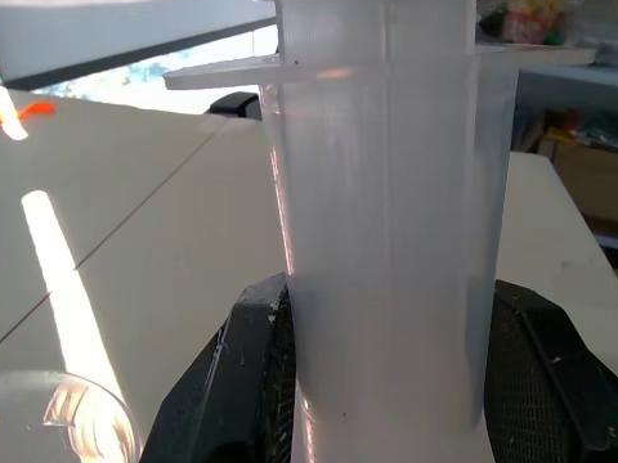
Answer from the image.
Input: Would you say the syringe at 389,263 lies more than 6 inches from where the camera is? Reply YES or NO.
Output: NO
Input: Is it the case that the spot at pixel 54,181 lies farther from the camera than the spot at pixel 321,288? Reply YES or NO.
Output: YES
Input: What's nearer the camera in this picture, the spot at pixel 57,197 or the spot at pixel 14,7?
Output: The spot at pixel 57,197
Input: How far from the camera would you say the spot at pixel 12,131 is?
Output: About 22.3 inches
Input: What's the camera's distance to the spot at pixel 66,288?
Output: About 13.6 inches
Input: Please tell me the depth of the spot at pixel 402,327 as seen from the camera.
Output: About 3.1 inches
